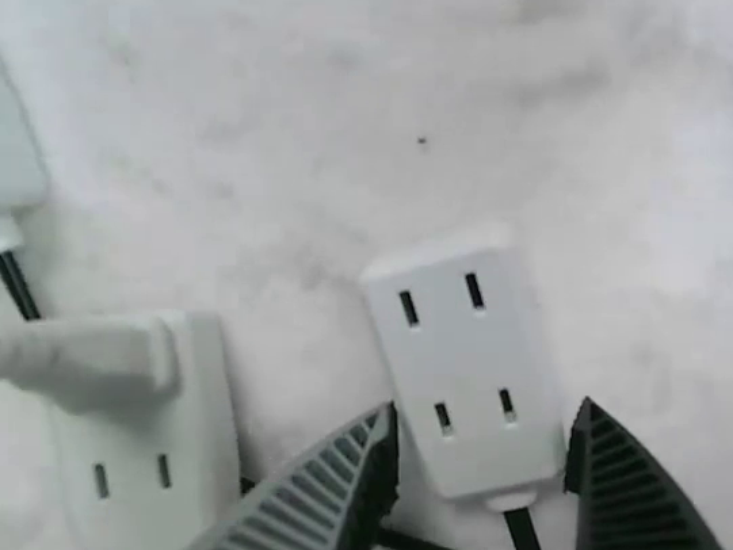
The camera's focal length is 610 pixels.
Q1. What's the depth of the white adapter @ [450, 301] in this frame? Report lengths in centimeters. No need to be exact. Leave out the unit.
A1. 11

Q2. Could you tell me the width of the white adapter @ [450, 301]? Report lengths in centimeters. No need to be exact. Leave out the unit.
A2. 3

